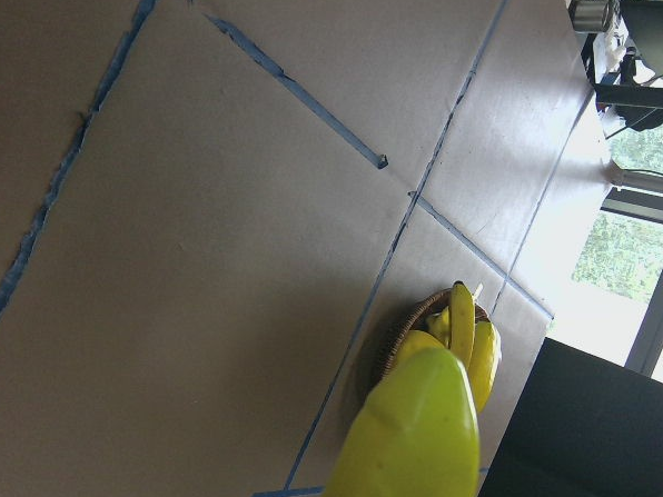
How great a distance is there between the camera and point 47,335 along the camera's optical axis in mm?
348

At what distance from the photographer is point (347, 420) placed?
0.676 meters

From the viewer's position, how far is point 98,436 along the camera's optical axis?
1.315ft

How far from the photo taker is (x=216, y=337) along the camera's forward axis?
18.25 inches

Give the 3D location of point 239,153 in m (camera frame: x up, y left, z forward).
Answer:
(0.078, 0.075, 0.425)

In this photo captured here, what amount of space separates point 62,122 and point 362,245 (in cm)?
34.5

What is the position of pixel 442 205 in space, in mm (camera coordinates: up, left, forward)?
(58, -149, 699)

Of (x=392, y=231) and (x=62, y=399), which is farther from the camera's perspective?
(x=392, y=231)

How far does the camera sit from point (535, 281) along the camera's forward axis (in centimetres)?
108.7

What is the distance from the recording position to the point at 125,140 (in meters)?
0.350

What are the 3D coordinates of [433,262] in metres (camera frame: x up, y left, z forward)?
(-0.020, -0.143, 0.727)

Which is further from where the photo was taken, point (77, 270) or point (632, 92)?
point (632, 92)

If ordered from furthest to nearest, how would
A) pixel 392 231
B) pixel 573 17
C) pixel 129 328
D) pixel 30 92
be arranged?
1. pixel 573 17
2. pixel 392 231
3. pixel 129 328
4. pixel 30 92

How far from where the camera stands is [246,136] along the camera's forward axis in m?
0.425

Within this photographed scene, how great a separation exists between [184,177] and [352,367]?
353mm

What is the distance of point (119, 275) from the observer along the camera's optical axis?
0.375 metres

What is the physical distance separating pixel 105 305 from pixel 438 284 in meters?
0.501

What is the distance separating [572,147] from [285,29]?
0.781 m

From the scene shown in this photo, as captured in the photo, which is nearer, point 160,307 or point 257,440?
point 160,307

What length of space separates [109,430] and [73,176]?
0.674ft

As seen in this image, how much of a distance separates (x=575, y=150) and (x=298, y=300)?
0.765 meters

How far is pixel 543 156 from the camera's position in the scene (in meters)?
0.917

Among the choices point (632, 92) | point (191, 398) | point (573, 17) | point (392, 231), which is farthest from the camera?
point (632, 92)
